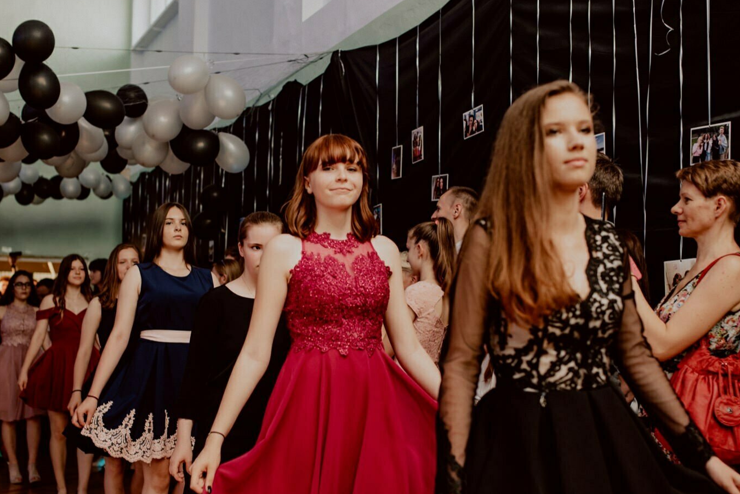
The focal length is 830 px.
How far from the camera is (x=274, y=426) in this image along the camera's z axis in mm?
2180

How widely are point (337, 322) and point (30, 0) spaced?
1337cm

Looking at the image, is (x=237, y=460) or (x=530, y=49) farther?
(x=530, y=49)

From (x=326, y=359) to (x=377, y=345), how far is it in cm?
16

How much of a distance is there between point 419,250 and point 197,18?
7.89 meters

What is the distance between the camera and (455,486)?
1.51 m

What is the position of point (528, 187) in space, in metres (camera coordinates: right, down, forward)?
(0.31, -0.11, 1.62)

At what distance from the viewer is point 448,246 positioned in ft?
12.2

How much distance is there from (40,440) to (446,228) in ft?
17.8

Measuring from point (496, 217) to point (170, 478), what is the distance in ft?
9.68

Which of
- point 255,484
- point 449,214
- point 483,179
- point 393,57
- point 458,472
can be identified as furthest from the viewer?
point 393,57

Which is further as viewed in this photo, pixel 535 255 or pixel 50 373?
pixel 50 373

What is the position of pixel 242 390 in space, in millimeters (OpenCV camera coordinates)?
(-348, 389, 2242)

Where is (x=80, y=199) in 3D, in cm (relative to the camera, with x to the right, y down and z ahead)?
(-430, -71, 1231)

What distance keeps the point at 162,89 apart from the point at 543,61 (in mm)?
9243

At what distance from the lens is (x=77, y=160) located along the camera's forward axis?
777 cm

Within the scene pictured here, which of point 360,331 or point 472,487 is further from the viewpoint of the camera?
point 360,331

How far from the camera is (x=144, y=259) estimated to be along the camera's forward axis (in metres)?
4.00

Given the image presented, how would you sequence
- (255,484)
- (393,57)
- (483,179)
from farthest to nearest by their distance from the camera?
(393,57) → (483,179) → (255,484)

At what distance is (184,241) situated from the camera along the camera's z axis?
13.0 feet

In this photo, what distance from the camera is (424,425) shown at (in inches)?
88.7

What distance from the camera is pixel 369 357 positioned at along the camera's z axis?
90.0 inches

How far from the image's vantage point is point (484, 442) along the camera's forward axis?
1.59 metres
